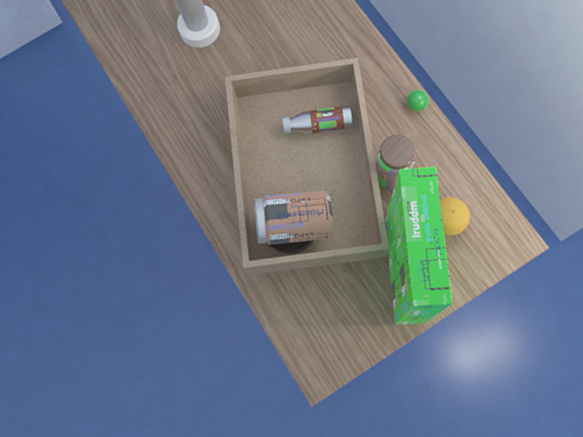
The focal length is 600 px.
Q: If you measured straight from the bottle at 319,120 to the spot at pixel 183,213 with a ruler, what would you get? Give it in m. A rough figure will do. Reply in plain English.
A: Estimated: 0.89m.
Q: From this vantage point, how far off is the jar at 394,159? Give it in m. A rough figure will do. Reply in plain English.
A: It's roughly 1.05m from the lens.
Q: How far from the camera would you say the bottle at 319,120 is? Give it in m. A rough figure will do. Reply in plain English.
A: 1.17m.
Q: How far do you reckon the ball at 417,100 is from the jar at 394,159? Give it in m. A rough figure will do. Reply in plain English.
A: 0.19m
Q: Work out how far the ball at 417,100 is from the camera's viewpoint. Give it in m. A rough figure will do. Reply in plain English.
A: 1.17m from the camera.
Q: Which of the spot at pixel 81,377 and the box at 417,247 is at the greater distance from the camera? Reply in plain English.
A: The spot at pixel 81,377 is more distant.
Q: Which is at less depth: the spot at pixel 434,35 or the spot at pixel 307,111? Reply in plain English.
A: Pretty sure it's the spot at pixel 307,111.
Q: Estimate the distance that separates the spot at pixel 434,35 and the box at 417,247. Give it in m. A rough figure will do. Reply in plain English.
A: 1.16m
